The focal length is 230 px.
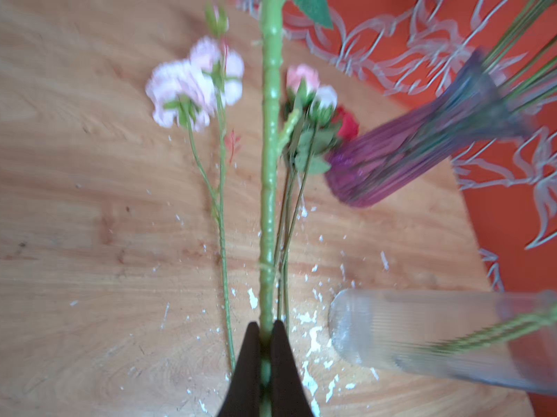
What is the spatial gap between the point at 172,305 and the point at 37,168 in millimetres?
172

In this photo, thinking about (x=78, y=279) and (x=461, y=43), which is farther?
(x=461, y=43)

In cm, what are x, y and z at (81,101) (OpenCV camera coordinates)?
(-21.2, -10.8, 23.4)

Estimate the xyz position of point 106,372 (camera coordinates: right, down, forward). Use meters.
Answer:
(-0.142, 0.126, 0.187)

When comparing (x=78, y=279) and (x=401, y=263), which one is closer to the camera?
(x=78, y=279)

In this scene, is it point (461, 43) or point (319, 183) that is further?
point (461, 43)

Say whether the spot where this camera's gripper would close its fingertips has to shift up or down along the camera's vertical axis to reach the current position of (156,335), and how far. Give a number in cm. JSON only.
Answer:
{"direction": "down", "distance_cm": 6.2}

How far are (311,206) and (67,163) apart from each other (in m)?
0.301

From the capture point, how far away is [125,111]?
0.256 m

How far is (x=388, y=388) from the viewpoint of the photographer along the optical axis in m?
0.338

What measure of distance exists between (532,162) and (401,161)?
571 mm

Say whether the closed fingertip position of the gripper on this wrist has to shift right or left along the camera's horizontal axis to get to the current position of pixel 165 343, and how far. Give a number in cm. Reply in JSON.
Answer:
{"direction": "left", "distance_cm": 9.8}

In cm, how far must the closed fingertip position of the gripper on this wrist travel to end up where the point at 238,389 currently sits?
3.3

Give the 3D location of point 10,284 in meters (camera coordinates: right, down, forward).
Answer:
(-0.209, 0.055, 0.171)

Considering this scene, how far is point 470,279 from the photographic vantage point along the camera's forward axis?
55.3cm

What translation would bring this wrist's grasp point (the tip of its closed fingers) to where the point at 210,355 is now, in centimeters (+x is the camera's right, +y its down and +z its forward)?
(-6.1, 8.8, 13.6)

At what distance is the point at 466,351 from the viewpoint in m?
0.207

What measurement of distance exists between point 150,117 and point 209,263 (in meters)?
0.178

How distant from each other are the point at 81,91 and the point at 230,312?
277 mm

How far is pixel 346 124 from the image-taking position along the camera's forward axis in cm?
40.3

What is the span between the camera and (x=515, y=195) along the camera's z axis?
0.645 metres

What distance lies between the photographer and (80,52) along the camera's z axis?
9.75 inches

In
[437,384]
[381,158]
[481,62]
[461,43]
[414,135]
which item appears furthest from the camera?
[461,43]

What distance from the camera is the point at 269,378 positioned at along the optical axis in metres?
0.071

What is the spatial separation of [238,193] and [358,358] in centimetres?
23.6

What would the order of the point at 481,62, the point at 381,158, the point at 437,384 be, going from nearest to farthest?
the point at 481,62 < the point at 381,158 < the point at 437,384

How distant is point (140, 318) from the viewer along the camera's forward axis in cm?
21.0
